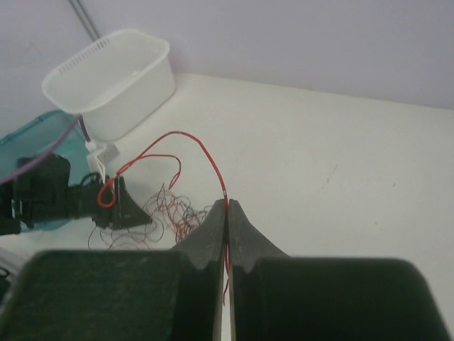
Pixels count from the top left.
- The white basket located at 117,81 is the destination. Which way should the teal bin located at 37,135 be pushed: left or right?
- Right.
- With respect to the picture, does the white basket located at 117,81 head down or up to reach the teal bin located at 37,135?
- Down.
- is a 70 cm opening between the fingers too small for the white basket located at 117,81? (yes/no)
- No.
